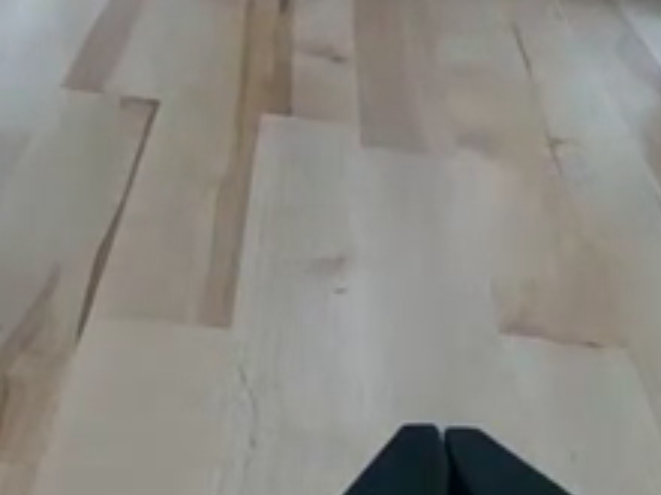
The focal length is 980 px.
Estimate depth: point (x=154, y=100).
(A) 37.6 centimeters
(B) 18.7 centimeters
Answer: A
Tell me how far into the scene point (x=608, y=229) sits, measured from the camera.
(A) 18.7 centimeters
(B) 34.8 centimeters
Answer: B
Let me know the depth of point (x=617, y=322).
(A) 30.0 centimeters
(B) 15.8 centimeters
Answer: A
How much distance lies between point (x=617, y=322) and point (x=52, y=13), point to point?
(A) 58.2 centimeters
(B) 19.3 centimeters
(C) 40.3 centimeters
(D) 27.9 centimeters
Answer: D
